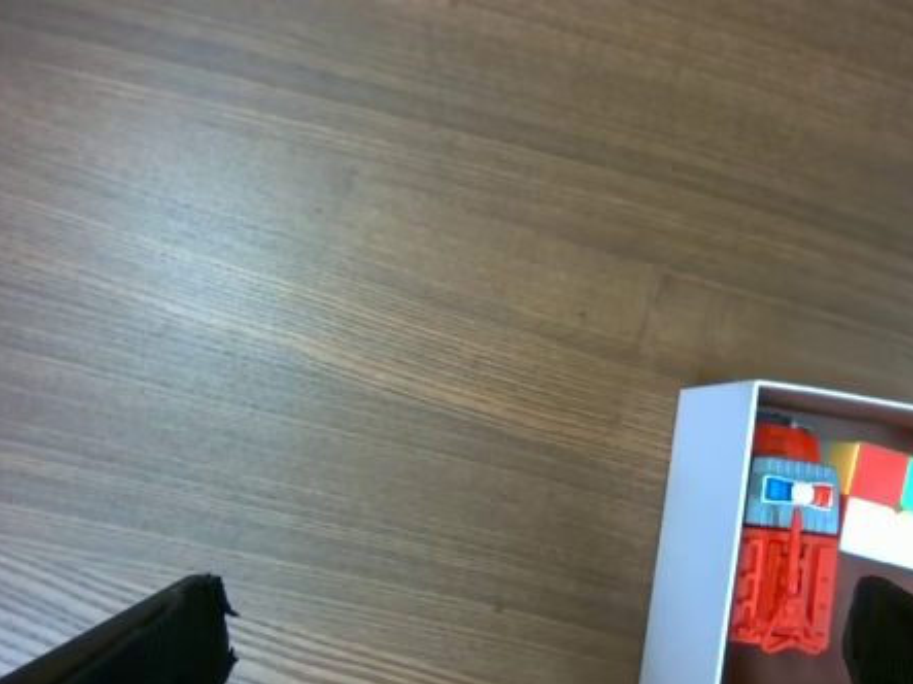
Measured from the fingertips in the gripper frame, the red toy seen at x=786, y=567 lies 9.9 centimetres to the right, 11.7 centimetres down and 13.7 centimetres forward.
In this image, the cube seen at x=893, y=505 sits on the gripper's right.
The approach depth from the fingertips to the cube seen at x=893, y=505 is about 17.2 centimetres.
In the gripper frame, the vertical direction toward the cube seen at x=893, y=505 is down.
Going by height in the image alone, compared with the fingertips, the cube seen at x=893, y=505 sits higher.
